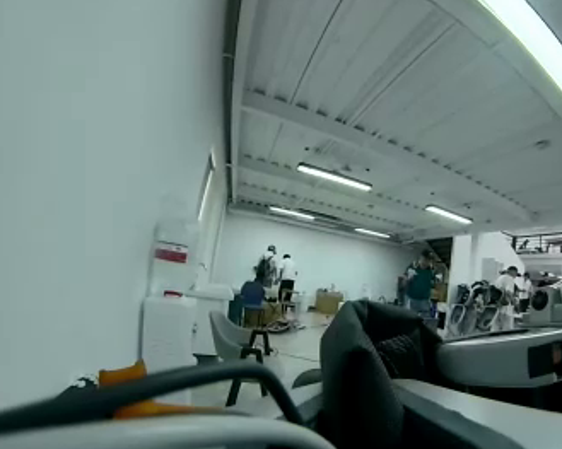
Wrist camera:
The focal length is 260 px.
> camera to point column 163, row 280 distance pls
Approx. 4.8 ft.
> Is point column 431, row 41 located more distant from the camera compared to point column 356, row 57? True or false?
False.
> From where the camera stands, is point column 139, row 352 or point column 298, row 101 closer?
Point column 139, row 352.
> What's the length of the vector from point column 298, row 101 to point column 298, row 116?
Approx. 0.5 ft.
